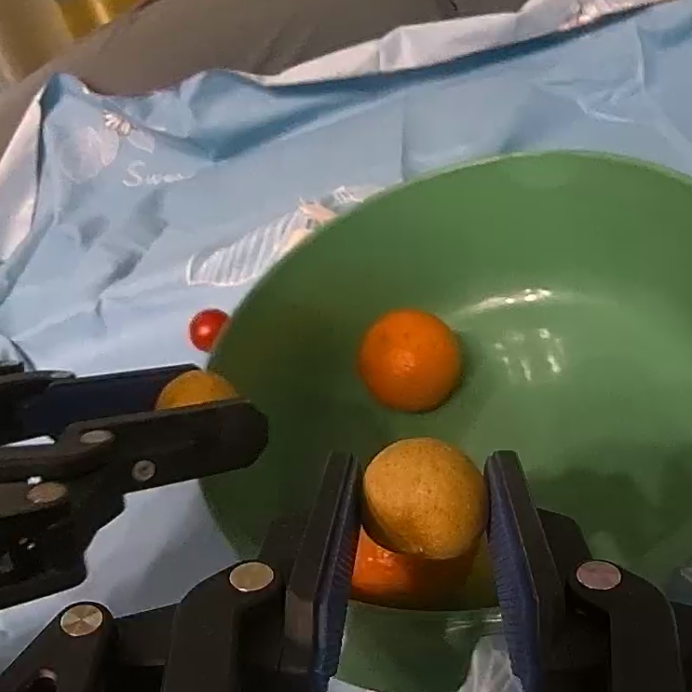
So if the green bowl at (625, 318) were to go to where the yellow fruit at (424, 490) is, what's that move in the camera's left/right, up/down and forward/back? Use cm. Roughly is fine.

left by 9 cm / down by 3 cm / back by 14 cm

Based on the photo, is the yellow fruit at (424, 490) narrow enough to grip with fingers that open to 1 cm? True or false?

false

